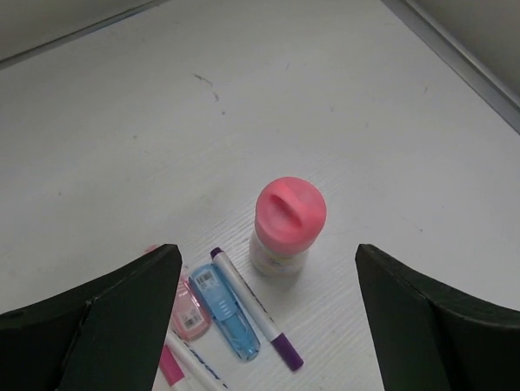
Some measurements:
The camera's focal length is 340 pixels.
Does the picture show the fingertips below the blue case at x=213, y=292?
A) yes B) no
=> B
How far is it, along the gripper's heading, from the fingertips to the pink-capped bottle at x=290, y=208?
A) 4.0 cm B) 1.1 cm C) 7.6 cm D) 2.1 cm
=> A
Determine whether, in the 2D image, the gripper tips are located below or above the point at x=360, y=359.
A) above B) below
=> A
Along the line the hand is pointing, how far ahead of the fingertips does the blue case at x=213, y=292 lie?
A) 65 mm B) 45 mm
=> B
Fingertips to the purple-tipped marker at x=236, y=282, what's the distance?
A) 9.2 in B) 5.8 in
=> B
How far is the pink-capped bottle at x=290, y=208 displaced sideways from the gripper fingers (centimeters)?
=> 1.2 cm right
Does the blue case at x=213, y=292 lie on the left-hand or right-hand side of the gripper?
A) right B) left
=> B
